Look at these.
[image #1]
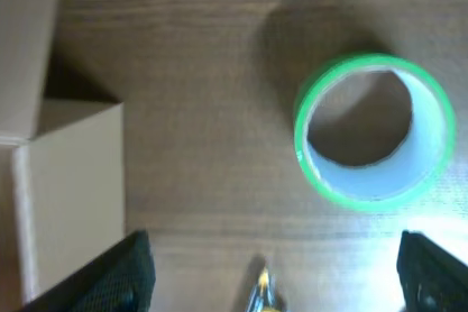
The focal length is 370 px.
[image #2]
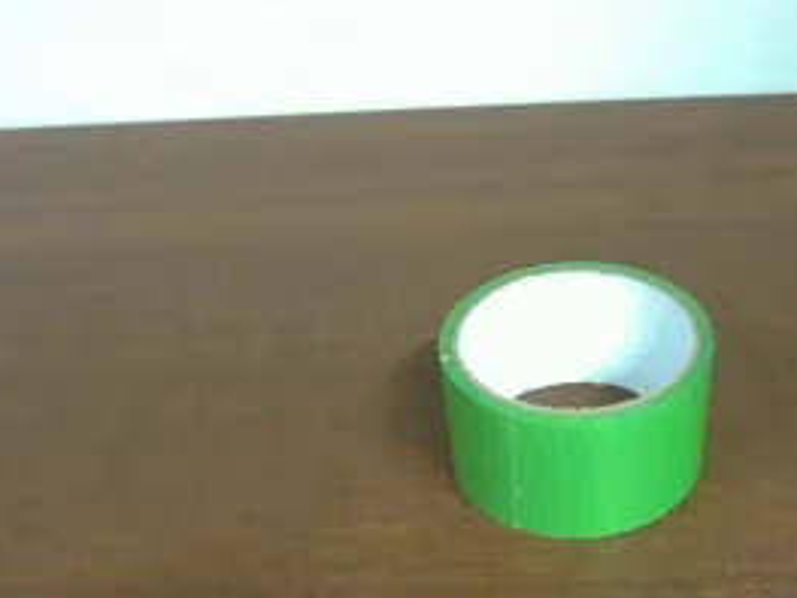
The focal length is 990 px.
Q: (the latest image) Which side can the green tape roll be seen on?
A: right
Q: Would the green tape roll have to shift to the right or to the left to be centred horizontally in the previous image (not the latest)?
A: left
